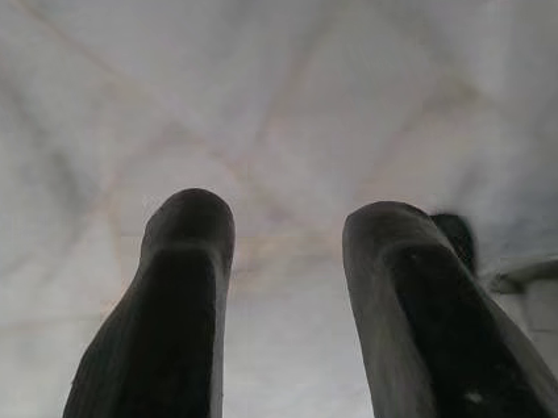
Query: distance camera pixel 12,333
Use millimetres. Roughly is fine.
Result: 667 mm.
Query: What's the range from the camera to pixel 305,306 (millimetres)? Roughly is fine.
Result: 642 mm.
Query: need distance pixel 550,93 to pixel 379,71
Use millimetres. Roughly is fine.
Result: 194 mm.
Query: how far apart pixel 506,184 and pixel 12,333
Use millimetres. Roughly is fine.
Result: 627 mm.
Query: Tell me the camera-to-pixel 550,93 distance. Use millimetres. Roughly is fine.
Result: 619 mm.
